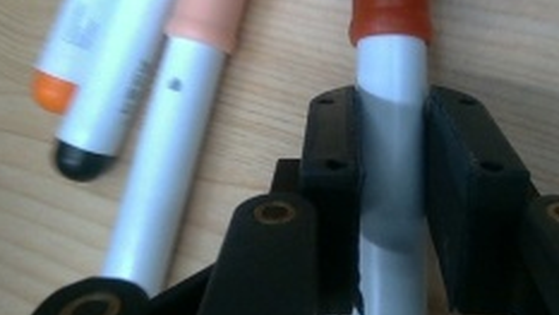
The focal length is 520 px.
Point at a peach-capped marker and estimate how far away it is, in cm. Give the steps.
Location: (205, 20)
Opposite edges: (159, 68), (216, 85)
Span in the image = √((216 - 159)² + (85 - 68)²) = 59 px
Real span ≈ 1.5 cm
Depth = focal length · real span / span in the image = 520 · 1.5 / 59 = 13.2 cm
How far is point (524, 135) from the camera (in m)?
0.118
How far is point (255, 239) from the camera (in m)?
0.067
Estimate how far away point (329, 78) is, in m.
0.132
